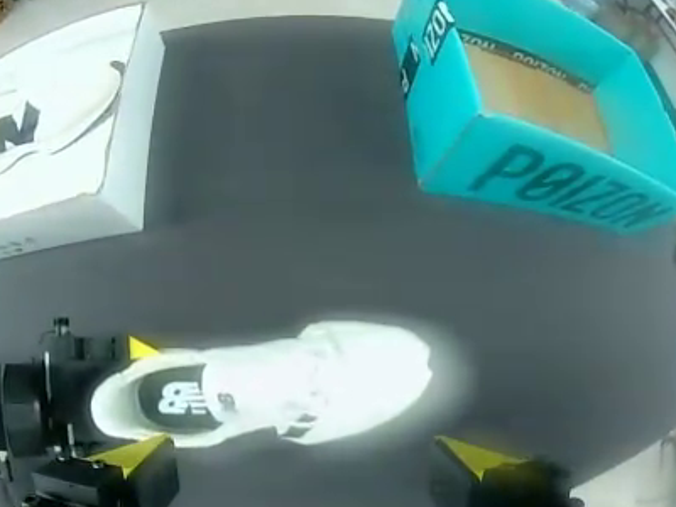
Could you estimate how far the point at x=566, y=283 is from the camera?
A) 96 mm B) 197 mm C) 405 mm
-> C
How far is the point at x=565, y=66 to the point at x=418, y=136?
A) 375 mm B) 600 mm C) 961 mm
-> A
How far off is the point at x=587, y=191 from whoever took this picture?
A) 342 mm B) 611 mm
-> A
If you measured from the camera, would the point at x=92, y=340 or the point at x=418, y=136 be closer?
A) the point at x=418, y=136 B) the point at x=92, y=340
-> B
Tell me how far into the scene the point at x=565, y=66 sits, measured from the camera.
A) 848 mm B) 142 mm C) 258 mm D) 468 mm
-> D
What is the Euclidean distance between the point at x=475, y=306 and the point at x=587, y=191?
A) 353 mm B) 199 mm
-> B
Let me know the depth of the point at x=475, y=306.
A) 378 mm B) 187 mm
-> A
